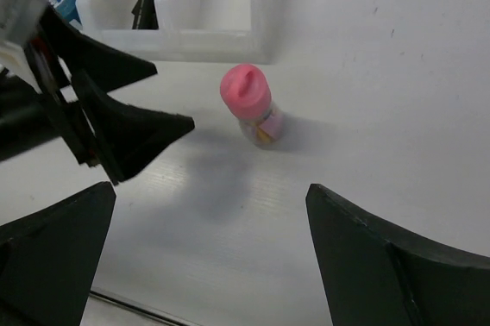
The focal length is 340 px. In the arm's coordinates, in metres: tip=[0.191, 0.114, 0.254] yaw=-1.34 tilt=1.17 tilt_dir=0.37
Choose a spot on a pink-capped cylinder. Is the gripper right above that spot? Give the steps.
Pink-capped cylinder: pixel (245, 91)
Going straight down, the gripper lands at: (287, 224)
Offset right in the image: about -0.011 m
Offset up in the image: about 0.100 m
Image right, in the arm's axes = (cos(yaw), sin(yaw)) = (cos(-1.34), sin(-1.34)) = (0.229, -0.973)
Image up, in the arm's axes = (-sin(yaw), cos(yaw)) = (0.973, 0.229)
Move = offset right * image right + offset up * image up = -0.011 * (0.229, -0.973) + 0.100 * (0.973, 0.229) = (0.095, 0.034) m
Goal = tip + move = (0.191, 0.114) + (0.095, 0.034) = (0.286, 0.148) m
Distance to move = sqrt(0.095^2 + 0.034^2) = 0.101 m
Lined up (within 0.02 m)? 0.101 >= 0.02, so no
